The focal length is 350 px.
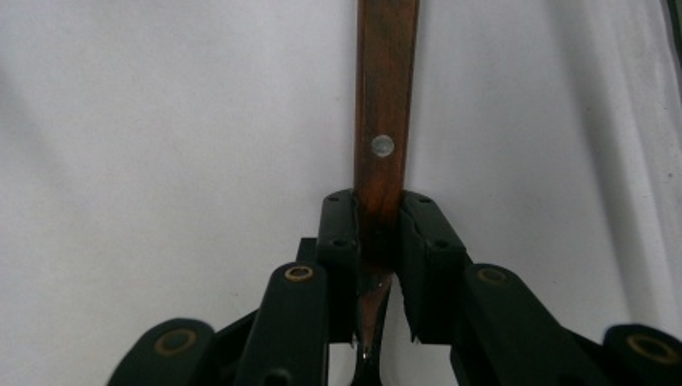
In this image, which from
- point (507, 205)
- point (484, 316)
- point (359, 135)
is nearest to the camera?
point (484, 316)

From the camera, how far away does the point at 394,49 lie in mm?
75

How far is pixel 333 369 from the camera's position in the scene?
0.313 feet

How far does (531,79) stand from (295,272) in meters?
0.084

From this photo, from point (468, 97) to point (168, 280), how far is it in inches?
4.10

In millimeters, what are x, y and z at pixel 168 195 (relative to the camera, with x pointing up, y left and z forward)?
(-1, 50, 101)

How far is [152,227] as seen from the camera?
0.103 m

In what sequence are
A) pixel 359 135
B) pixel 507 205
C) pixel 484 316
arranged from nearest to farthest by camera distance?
1. pixel 484 316
2. pixel 359 135
3. pixel 507 205

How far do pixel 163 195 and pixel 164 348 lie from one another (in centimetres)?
5.8

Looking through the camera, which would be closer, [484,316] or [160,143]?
[484,316]

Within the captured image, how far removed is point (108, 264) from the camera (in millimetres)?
105

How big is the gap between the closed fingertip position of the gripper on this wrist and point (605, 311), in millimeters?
84

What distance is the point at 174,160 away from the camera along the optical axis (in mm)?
99

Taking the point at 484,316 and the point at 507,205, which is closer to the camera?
the point at 484,316

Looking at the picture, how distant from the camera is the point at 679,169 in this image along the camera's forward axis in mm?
104

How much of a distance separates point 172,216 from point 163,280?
21 mm

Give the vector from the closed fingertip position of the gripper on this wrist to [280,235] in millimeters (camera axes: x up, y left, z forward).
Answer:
(-6, 27, -8)

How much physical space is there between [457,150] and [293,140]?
0.156 ft

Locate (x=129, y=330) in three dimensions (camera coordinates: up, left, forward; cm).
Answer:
(-4.3, 6.6, 10.9)

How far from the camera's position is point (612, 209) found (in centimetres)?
10.6

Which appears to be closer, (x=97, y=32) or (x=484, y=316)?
(x=484, y=316)

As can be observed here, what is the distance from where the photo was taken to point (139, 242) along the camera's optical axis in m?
0.104

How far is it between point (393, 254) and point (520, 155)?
0.162ft

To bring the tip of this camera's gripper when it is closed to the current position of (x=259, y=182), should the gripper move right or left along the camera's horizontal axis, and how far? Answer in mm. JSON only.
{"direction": "left", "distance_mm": 32}

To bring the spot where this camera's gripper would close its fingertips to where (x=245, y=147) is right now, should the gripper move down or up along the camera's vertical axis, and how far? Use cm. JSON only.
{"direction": "up", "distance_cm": 2.0}

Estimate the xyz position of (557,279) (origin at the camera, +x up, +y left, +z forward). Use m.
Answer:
(-0.027, -0.069, 0.110)

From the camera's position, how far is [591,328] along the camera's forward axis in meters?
0.114
